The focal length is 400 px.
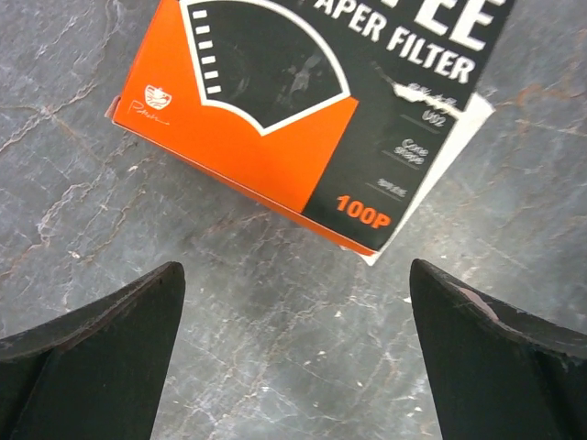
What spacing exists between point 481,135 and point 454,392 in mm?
170

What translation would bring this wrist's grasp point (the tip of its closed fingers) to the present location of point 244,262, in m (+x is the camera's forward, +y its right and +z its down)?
(0.082, -0.029, 0.006)

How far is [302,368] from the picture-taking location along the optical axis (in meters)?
0.243

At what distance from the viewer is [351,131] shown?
16.9 centimetres

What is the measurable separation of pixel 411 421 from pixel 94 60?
0.284 metres

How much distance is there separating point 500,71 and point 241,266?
18.7 cm

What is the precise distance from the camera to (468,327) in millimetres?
96

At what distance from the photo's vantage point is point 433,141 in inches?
6.73

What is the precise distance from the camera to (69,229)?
8.76 inches

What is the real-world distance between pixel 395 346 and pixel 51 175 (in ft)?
0.731

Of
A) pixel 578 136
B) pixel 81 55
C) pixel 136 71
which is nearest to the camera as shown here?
pixel 136 71

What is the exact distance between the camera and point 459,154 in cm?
23.0

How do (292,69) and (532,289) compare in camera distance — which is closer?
(292,69)

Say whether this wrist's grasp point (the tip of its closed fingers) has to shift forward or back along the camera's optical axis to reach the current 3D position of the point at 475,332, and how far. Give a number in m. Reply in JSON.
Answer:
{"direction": "back", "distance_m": 0.057}

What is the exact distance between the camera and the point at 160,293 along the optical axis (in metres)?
0.122

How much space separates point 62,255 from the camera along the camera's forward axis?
22.4cm

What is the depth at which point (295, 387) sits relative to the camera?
24.4cm

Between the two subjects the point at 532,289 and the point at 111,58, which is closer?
the point at 111,58

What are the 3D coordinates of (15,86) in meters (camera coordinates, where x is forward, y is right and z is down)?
(0.211, -0.147, -0.071)

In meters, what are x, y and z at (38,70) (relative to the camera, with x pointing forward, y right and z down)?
(0.210, -0.134, -0.079)

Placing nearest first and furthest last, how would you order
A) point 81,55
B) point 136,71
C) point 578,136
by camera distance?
point 136,71 < point 81,55 < point 578,136

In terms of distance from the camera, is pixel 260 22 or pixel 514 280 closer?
pixel 260 22

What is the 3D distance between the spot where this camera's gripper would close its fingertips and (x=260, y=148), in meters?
0.055

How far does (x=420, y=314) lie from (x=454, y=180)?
124 millimetres

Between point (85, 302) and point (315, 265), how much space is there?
0.441 feet

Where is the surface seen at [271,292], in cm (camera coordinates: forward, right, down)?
(23.5, -1.3, 4.3)

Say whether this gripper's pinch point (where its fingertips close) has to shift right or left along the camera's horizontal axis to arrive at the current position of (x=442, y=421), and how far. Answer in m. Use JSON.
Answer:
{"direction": "right", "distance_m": 0.043}
